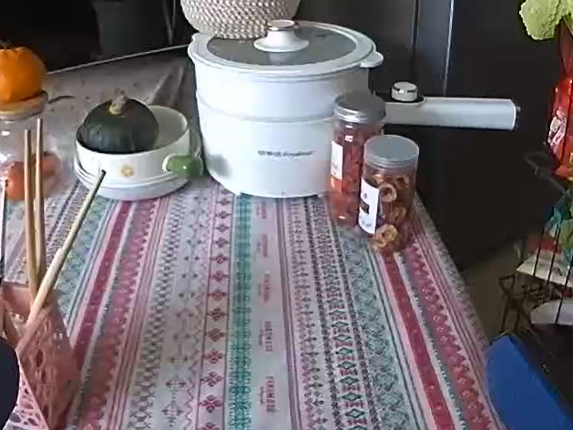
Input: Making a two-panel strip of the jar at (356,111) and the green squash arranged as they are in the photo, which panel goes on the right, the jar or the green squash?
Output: The jar.
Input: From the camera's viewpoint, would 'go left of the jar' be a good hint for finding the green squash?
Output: Yes.
